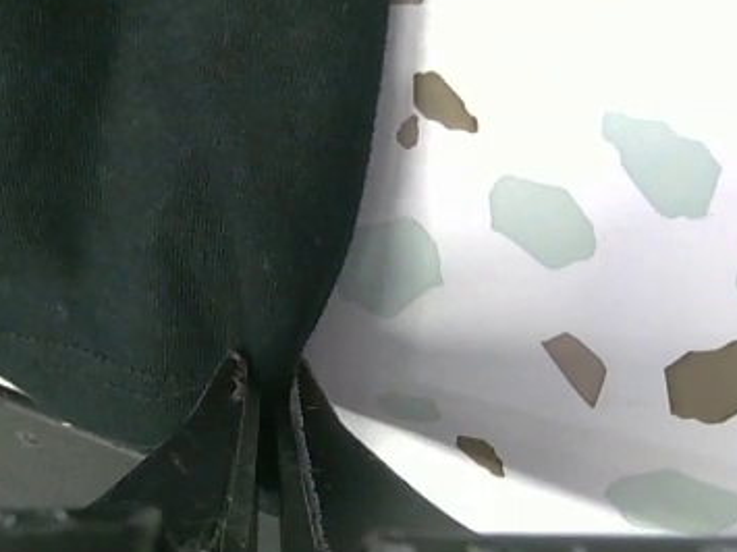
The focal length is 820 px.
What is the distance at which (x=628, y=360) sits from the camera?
0.396ft

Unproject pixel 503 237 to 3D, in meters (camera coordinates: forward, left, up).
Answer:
(0.117, -0.019, 0.005)

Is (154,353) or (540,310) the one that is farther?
(154,353)

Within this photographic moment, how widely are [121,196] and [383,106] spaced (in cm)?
4.9

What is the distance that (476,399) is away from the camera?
0.449 ft

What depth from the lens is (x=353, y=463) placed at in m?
0.093

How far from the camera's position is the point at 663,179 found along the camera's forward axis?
10.3 centimetres

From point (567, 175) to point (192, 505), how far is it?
0.204 feet

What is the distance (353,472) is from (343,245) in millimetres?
43

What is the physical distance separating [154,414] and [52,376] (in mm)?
26

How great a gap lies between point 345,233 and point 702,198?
0.159 ft

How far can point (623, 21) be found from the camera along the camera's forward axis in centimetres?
9.4

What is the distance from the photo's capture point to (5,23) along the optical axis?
0.118 meters

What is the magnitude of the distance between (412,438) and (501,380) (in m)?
0.025

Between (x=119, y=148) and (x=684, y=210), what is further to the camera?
(x=119, y=148)

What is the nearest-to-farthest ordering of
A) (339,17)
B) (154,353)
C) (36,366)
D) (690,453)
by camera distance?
1. (339,17)
2. (690,453)
3. (154,353)
4. (36,366)

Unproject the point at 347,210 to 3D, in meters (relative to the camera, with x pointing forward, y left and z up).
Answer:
(0.121, 0.003, 0.010)

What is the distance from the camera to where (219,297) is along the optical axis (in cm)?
13.6

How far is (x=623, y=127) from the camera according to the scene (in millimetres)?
101

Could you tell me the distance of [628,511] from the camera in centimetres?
13.8

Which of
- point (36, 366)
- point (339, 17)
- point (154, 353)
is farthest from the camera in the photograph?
point (36, 366)

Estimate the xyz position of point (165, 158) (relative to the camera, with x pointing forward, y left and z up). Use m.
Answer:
(0.126, 0.032, 0.018)
